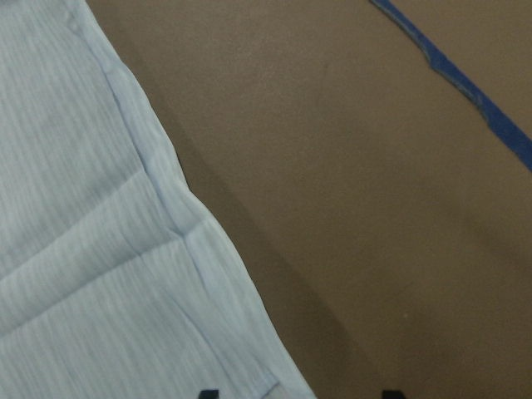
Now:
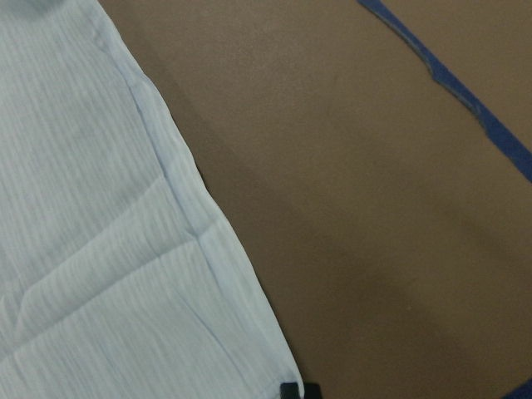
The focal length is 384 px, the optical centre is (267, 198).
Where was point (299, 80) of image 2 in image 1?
[287, 67]
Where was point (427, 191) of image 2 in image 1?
[425, 187]
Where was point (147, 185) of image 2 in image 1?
[124, 179]
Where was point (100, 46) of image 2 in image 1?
[74, 29]
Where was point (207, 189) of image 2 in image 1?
[188, 184]
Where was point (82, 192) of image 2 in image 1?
[49, 186]
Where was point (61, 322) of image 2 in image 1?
[21, 328]
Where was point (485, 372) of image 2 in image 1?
[489, 386]
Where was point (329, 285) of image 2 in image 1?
[318, 289]
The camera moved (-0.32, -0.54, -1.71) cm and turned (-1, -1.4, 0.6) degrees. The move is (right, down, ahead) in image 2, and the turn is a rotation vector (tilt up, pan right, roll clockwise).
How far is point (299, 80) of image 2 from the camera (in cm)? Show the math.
Match in image 1: (287, 67)
Lens distortion: small
Without the rotation = (287, 67) rotated by (1, 1.4, -0.6) degrees = (295, 59)
Disparity in y = 59 - 80 = -21 px
Pixels from centre = 59 - 198 = -139 px
Depth = (focal length * move down - pixels from centre * move ahead) / disparity = (384 * (-0.54) - (-139) * (-1.71)) / (-21) = (-207.36 - 237.69) / (-21) = -445.05 / (-21) = 21.2 cm
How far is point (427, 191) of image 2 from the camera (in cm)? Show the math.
Match in image 1: (425, 187)
Lens distortion: small
Without the rotation = (425, 187) rotated by (1, 1.4, -0.6) degrees = (436, 178)
Disparity in y = 178 - 191 = -13 px
Pixels from centre = 178 - 198 = -20 px
Depth = (focal length * move down - pixels from centre * move ahead) / disparity = (384 * (-0.54) - (-20) * (-1.71)) / (-13) = (-207.36 - 34.2) / (-13) = -241.56 / (-13) = 18.6 cm
